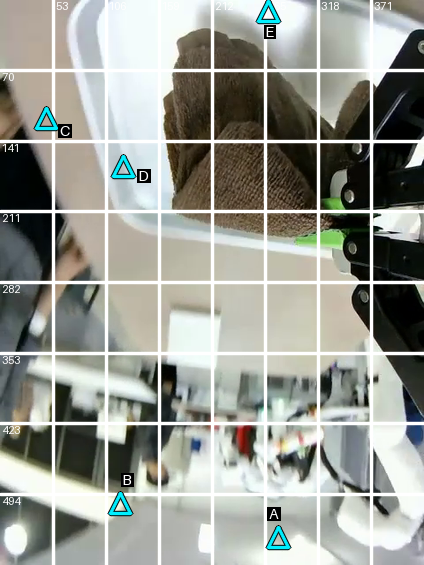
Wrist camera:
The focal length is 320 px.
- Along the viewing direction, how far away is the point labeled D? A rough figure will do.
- 330 millimeters or so.
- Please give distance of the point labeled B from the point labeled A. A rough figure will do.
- About 2614 millimeters.
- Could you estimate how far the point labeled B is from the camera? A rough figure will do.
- It's about 4315 millimeters away.
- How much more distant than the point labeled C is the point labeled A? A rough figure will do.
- Something like 3176 millimeters.
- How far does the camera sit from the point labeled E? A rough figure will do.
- About 172 millimeters from the camera.
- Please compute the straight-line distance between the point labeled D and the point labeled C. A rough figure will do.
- Just about 107 millimeters.
